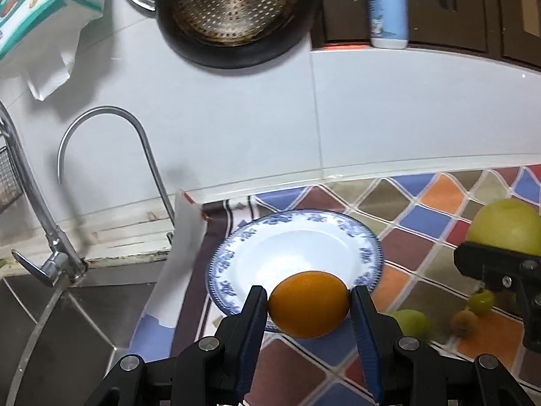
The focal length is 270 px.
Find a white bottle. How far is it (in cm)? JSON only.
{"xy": [381, 6], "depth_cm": 30.1}
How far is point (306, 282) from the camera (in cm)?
11.0
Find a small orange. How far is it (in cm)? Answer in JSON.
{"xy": [307, 305], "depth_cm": 10.6}
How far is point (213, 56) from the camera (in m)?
0.294
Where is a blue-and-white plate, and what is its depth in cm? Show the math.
Pixel: (275, 247)
Opposite edges: (208, 271), (379, 242)
Size in pixels = √((379 − 208)² + (271 − 242)²) = 173 px
Physical size ≈ 22.3 cm
Distance from the camera = focal length × physical size ÷ size in pixels = 270 × 22.3 ÷ 173 = 34.8 cm
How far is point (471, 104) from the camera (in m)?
0.385
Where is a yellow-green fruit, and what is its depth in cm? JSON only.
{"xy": [509, 225], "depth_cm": 11.1}
